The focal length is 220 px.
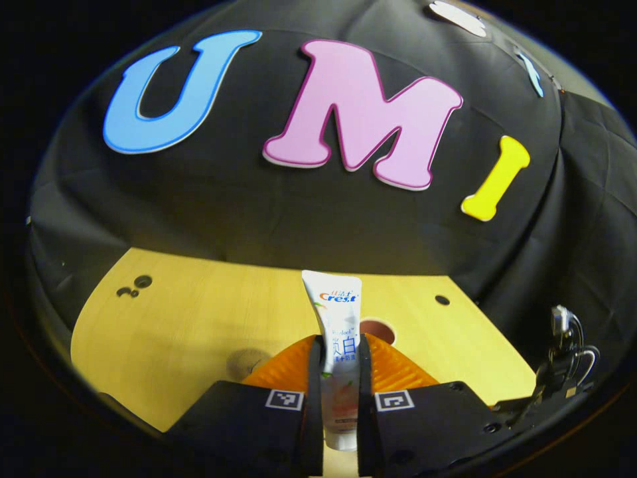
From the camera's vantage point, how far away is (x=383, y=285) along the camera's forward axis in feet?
1.867

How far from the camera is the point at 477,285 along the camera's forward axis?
0.693 meters

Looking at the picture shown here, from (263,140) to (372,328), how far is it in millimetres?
419

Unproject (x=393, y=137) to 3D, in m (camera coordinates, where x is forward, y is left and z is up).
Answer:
(0.349, -0.137, 0.224)

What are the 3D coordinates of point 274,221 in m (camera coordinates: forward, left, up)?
(0.449, 0.095, 0.043)

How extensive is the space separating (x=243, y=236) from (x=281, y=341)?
27.1 centimetres

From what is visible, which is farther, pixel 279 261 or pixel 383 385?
pixel 279 261

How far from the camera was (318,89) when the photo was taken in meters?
0.285

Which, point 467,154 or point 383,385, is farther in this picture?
point 467,154

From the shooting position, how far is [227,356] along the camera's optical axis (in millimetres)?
299

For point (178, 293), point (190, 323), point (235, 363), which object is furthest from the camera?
point (178, 293)

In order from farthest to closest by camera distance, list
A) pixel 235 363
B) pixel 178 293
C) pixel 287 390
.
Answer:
pixel 178 293 → pixel 235 363 → pixel 287 390

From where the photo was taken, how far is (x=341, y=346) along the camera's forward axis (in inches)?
4.40

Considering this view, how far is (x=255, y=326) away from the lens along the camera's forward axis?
380mm

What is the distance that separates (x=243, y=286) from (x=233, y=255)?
9.3cm

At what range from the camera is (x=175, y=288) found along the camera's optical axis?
40.7cm

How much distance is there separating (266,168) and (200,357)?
406 millimetres

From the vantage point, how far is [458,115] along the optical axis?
316mm

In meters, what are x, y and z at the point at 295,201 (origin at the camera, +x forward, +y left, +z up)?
(0.421, 0.047, 0.086)

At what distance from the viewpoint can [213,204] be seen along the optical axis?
0.402 metres

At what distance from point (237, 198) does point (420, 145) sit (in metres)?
0.387

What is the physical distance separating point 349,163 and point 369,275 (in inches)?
14.59

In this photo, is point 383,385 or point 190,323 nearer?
point 383,385
